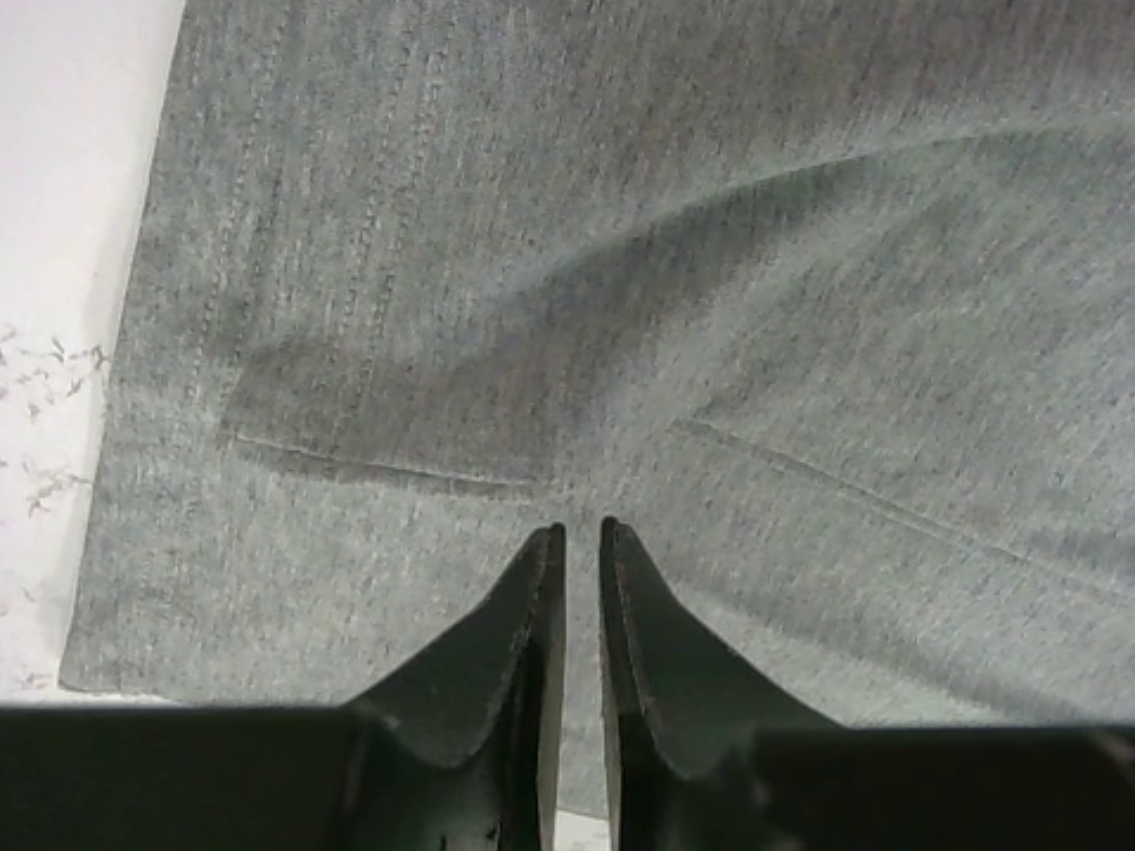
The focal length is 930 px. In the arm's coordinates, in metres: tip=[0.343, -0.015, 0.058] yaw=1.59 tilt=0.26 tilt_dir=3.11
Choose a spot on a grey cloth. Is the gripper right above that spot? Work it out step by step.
Grey cloth: pixel (847, 224)
Where the gripper would land: (577, 411)
Error right in the picture ≈ 0.049 m
Error up in the picture ≈ 0.035 m
Picture right, in the arm's axes = (cos(yaw), sin(yaw)) = (cos(1.59), sin(1.59)) = (-0.019, 1.000)
Picture up, in the arm's axes = (-sin(yaw), cos(yaw)) = (-1.000, -0.019)
Move = error right · picture right + error up · picture up = 0.049 · (-0.019, 1.000) + 0.035 · (-1.000, -0.019) = (-0.036, 0.048) m
New position = tip + move = (0.343, -0.015) + (-0.036, 0.048) = (0.307, 0.033) m
Length of the move = √((-0.036)² + 0.048²) = 0.060 m
Lined up (within 0.02 m)? 0.060 ≥ 0.02, so no
